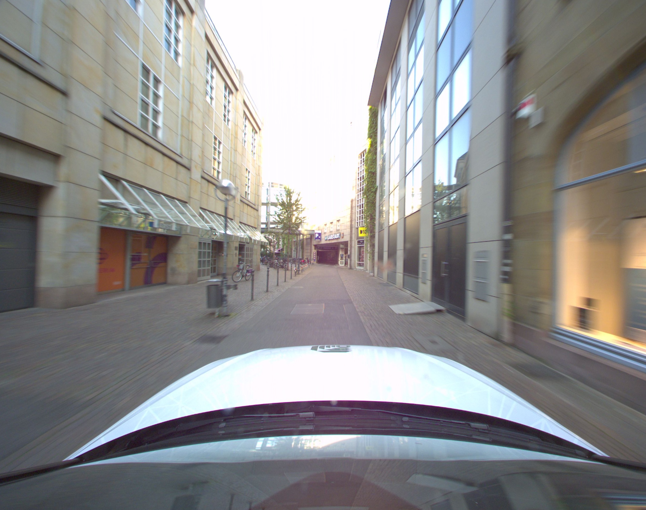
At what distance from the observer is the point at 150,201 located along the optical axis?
9.28 metres

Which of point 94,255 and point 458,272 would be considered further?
point 94,255

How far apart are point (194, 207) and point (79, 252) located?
18.7 feet

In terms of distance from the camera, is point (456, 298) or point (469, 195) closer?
point (469, 195)

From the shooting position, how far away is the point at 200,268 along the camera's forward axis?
13171 mm

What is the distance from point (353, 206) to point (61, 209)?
23573 millimetres

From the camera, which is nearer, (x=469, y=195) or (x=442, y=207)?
(x=469, y=195)

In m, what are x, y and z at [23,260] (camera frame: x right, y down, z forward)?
(-7.54, 0.16, 5.98)

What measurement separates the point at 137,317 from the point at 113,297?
340 cm

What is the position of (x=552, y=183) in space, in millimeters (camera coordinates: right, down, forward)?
(3396, -1043, 3641)

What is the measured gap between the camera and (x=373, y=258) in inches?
709

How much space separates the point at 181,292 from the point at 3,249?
15.1 feet

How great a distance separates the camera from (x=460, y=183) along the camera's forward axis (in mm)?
5816

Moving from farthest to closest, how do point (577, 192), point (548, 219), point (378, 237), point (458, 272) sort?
point (378, 237), point (458, 272), point (577, 192), point (548, 219)

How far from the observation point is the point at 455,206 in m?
7.40

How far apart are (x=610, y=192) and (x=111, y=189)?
455 inches

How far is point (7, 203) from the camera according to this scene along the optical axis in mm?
5573

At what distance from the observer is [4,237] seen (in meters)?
5.63

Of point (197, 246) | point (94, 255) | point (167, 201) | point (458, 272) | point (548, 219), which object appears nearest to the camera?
point (548, 219)

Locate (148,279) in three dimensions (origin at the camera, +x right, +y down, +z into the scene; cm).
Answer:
(-769, 111, 1039)

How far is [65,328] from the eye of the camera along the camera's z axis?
4.91m

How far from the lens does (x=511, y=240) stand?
13.8 ft

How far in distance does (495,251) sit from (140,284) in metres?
12.2
